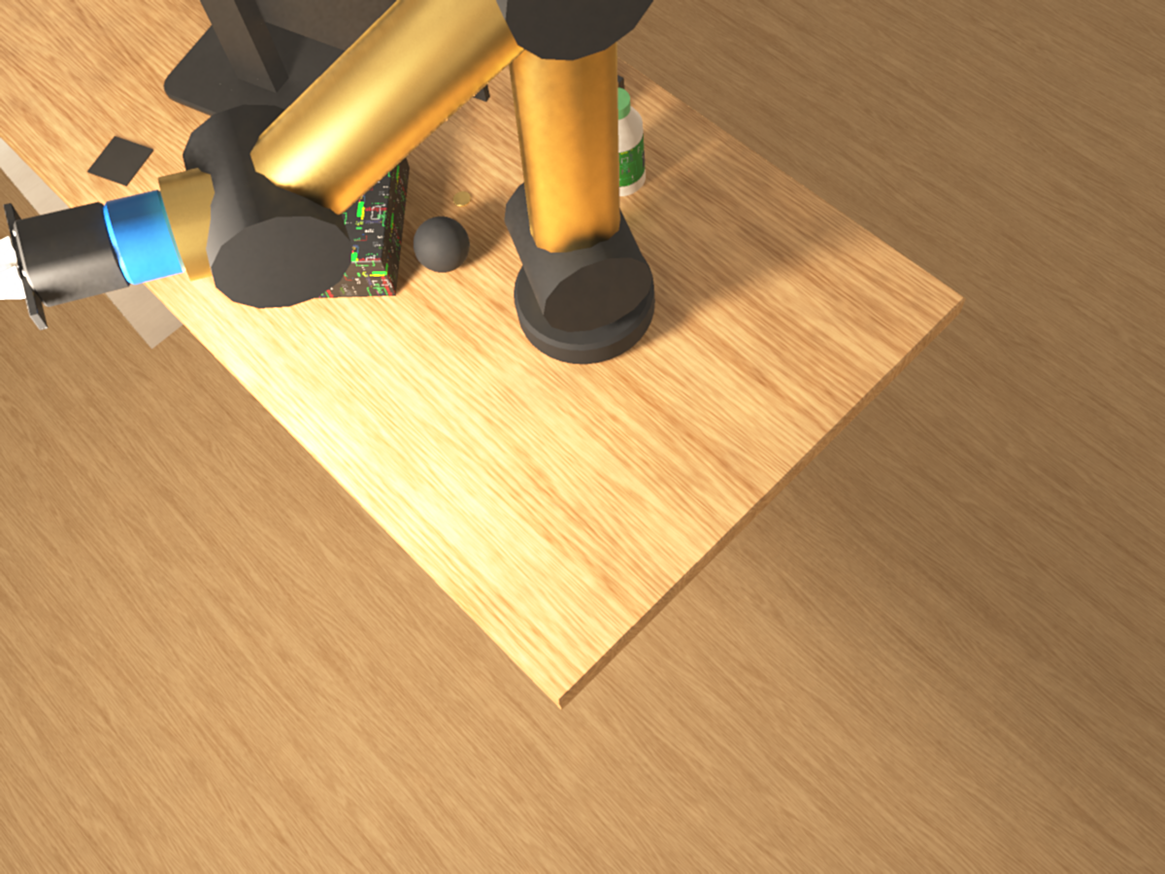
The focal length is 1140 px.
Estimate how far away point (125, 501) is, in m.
1.956
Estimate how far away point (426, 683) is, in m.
1.770
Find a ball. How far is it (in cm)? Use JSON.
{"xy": [441, 244], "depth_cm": 113.1}
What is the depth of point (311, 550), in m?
1.886
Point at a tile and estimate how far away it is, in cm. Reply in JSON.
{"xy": [120, 160], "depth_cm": 128.0}
